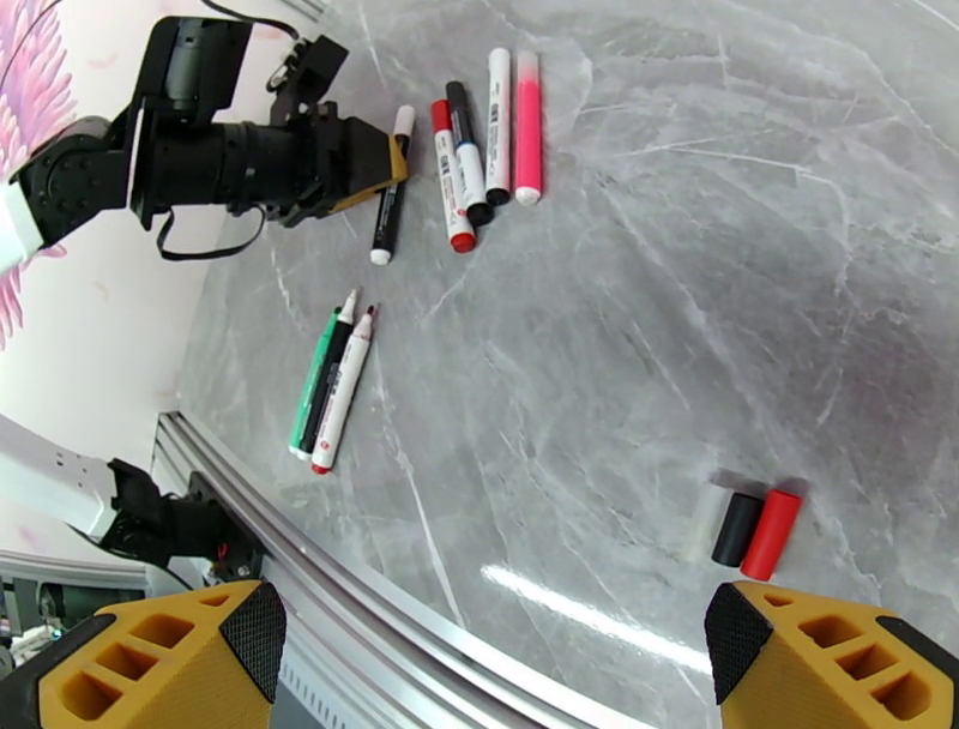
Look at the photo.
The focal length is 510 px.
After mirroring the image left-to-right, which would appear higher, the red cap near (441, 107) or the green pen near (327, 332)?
the red cap
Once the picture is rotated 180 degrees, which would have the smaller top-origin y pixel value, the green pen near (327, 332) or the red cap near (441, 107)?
the green pen
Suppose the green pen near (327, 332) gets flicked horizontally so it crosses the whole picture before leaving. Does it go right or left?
right
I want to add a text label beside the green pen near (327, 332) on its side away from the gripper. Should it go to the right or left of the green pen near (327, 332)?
left
